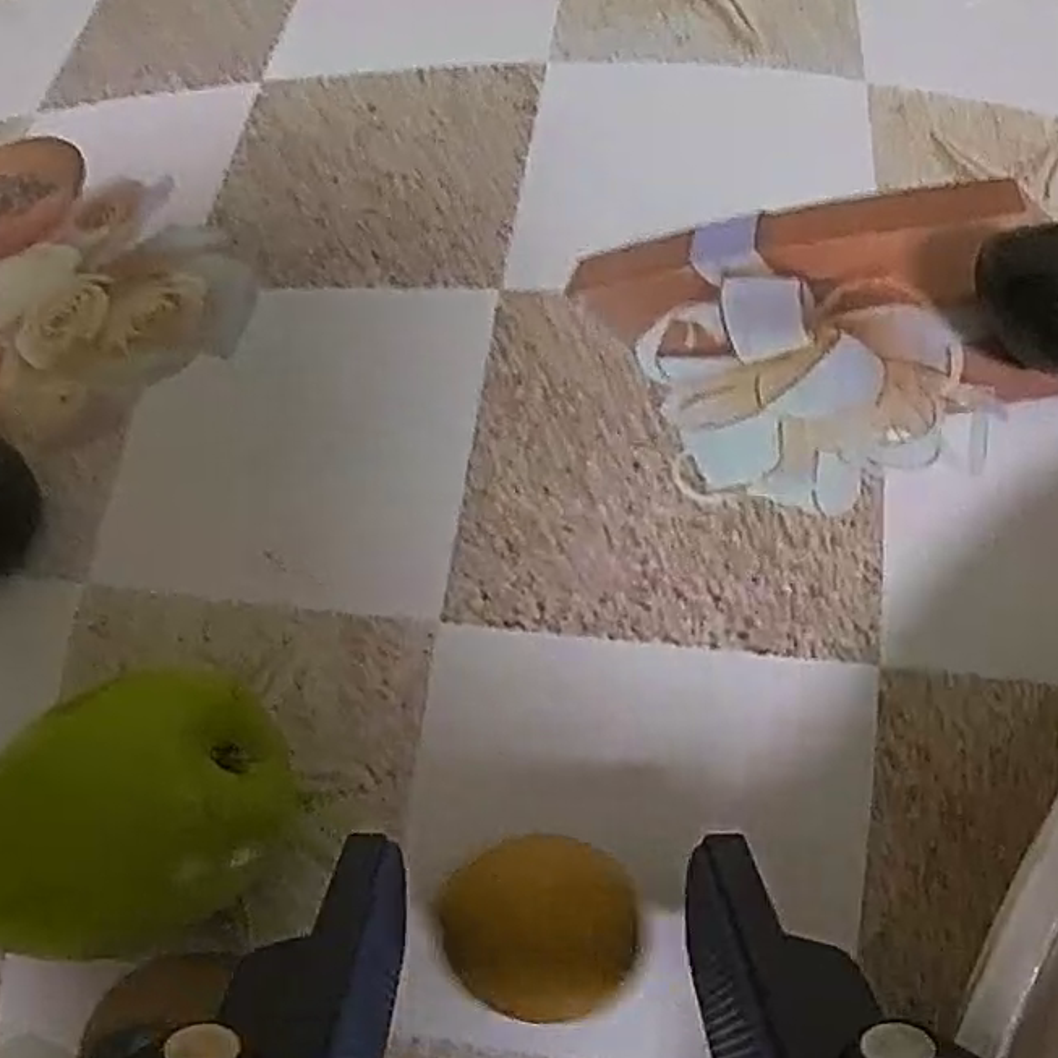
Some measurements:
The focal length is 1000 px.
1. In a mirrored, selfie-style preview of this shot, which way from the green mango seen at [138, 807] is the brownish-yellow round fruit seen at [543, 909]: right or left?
Left
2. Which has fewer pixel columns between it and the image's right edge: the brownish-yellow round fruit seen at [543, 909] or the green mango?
The brownish-yellow round fruit
